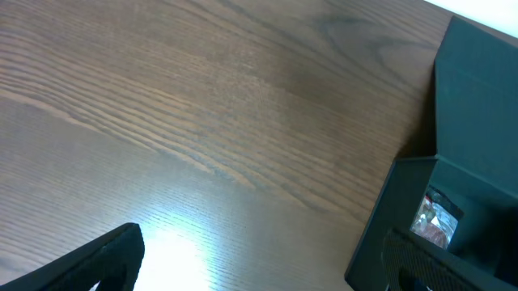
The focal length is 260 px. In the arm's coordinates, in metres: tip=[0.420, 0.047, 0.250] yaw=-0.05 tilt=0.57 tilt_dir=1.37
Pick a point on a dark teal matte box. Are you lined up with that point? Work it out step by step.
Dark teal matte box: pixel (472, 168)
Spot straight below the gripper: (241, 190)
Error right in the picture ≈ 0.256 m
Error up in the picture ≈ 0.031 m
Picture right, in the arm's axes = (cos(yaw), sin(yaw)) = (cos(-0.05), sin(-0.05)) = (0.999, -0.050)
Picture up, in the arm's axes = (-sin(yaw), cos(yaw)) = (0.050, 0.999)
Move = error right × picture right + error up × picture up = 0.256 × (0.999, -0.050) + 0.031 × (0.050, 0.999) = (0.257, 0.018) m
New position = tip + move = (0.420, 0.047) + (0.257, 0.018) = (0.677, 0.065) m
Distance to move = √(0.257² + 0.018²) = 0.258 m
Lined up (within 0.02 m)? 0.258 ≥ 0.02, so no
